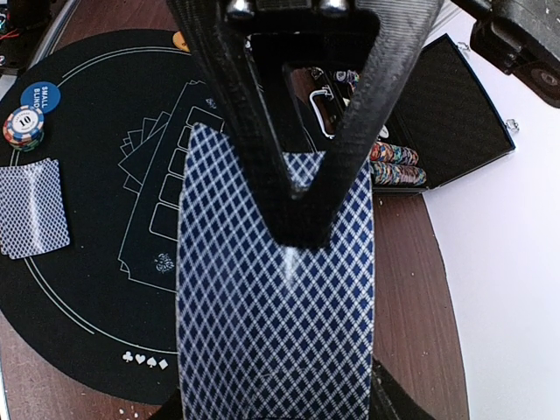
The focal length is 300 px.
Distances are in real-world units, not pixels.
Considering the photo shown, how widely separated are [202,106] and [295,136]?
279mm

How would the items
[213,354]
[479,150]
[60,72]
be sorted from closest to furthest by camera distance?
[213,354] < [60,72] < [479,150]

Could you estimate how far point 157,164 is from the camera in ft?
0.962

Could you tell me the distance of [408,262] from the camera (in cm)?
48.1

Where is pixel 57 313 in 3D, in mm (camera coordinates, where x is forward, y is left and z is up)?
(186, 188, -88)

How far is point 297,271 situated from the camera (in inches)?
2.99

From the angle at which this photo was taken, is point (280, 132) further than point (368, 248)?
Yes

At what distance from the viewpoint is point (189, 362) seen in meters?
0.061

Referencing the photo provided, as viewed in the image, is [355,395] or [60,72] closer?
[355,395]

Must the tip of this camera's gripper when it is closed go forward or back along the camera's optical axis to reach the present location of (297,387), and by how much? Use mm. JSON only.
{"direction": "back", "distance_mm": 24}

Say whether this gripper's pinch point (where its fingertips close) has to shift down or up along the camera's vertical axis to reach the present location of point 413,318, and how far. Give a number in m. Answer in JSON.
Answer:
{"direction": "down", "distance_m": 0.127}

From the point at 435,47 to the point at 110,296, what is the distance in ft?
2.381

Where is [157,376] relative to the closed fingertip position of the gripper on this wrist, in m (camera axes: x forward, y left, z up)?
(0.122, 0.111, -0.092)

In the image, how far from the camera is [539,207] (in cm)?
40.5

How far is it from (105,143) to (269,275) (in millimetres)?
277

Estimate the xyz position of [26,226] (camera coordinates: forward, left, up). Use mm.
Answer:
(192, 225, -16)

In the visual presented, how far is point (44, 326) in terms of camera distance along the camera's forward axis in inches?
6.89

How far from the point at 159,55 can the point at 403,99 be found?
51.1 centimetres

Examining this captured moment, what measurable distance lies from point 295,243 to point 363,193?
0.023 meters

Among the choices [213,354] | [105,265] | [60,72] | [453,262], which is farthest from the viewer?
[453,262]

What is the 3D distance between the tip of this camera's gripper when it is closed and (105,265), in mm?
209

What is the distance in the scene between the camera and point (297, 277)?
75mm

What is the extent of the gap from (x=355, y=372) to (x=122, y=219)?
251 millimetres

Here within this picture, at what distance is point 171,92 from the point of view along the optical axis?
1.107 ft

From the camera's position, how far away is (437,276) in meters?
0.526

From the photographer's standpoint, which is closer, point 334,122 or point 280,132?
point 280,132

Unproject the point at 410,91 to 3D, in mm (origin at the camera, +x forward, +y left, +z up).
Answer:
(590, -284, 260)
